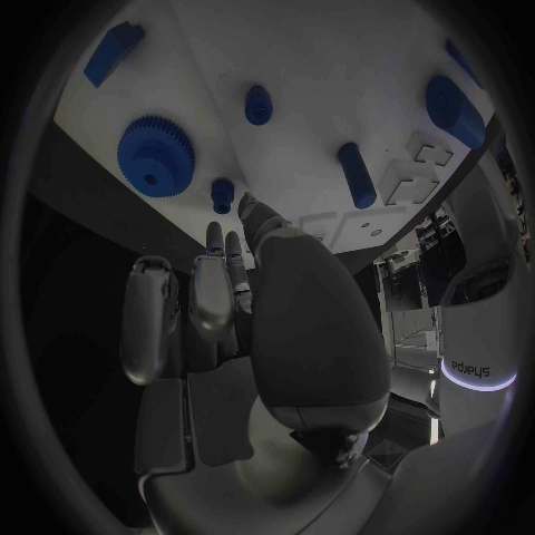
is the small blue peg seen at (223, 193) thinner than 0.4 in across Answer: no
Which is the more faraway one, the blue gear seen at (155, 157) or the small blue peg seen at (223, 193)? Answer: the small blue peg
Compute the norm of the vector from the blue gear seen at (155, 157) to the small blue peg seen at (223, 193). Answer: 6.1 cm
